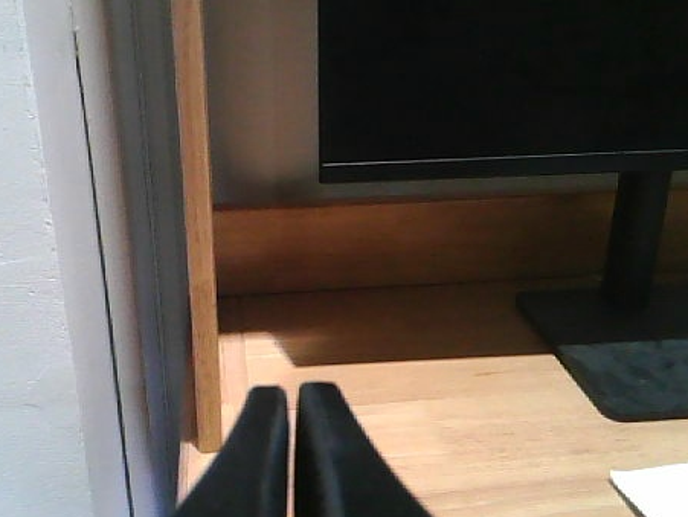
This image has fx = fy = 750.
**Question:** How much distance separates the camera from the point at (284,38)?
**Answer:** 60.7 cm.

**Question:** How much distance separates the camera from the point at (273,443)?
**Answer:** 9.5 cm.

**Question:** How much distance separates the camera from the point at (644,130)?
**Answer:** 47.9 cm.

